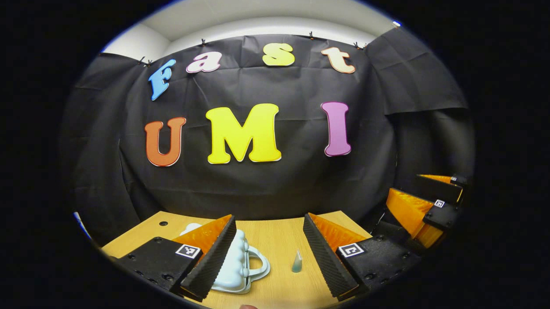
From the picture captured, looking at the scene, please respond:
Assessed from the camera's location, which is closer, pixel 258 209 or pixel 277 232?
pixel 277 232

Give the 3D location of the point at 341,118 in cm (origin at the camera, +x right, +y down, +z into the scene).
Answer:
(29.8, -18.7, 55.8)

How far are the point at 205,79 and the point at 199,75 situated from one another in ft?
0.193

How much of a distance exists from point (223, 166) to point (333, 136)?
1.597 feet

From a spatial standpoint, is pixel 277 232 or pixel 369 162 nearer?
pixel 277 232

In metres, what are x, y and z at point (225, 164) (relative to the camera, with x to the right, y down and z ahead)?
(-0.201, 0.047, 0.541)

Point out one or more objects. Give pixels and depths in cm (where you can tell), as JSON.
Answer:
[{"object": "light wooden tabletop", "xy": [278, 233], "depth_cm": 45.5}, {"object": "little teal cone-tipped tube", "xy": [296, 262]}, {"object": "loop handle", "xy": [265, 267]}]

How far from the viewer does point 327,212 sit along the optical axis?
0.594m

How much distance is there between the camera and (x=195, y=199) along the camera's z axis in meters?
0.547

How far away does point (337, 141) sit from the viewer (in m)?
0.563

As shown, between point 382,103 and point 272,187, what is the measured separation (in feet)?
2.478

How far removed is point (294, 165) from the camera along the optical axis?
561 millimetres

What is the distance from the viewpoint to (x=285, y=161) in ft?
1.826

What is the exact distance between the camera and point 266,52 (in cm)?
51.2

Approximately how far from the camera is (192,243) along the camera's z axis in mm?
61

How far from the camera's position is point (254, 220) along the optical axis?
22.67 inches

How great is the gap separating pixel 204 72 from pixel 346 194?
3.156 ft
